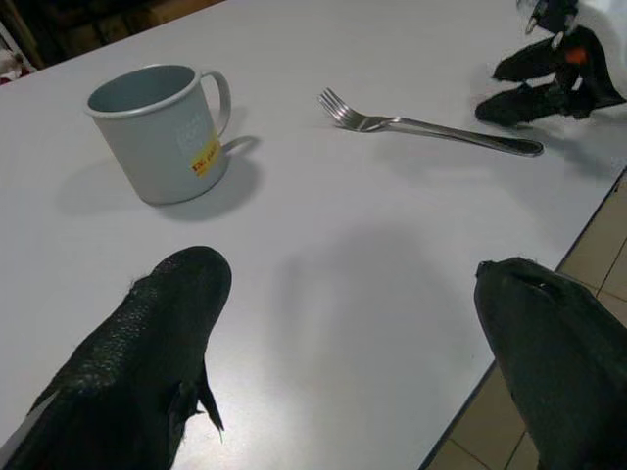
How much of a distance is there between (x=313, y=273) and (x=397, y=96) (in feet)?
0.72

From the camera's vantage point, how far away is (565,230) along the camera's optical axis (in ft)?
0.79

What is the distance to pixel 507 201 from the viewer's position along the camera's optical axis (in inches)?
10.40

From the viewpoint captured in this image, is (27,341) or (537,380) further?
(27,341)

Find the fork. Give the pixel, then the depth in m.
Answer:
[431, 126], 0.329 m

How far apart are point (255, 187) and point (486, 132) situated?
191 millimetres

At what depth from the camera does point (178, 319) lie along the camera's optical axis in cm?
7.2

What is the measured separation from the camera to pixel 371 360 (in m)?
0.20

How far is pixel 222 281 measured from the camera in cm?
9.5

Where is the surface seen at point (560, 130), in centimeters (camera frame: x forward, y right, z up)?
(31.2, 19.3, 8.4)

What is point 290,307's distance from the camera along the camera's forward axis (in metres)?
0.22

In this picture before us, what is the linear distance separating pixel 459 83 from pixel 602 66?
0.15 meters

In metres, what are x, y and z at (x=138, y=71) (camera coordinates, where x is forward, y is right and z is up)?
(0.293, -0.132, 0.123)

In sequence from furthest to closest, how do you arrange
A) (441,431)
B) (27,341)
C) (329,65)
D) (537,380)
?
1. (329,65)
2. (27,341)
3. (441,431)
4. (537,380)

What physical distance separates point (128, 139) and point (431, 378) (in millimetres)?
227

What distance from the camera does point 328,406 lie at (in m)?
0.18

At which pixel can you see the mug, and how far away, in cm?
(162, 132), 25.4 cm

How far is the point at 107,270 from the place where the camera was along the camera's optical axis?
0.846ft

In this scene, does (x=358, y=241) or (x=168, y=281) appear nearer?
(x=168, y=281)
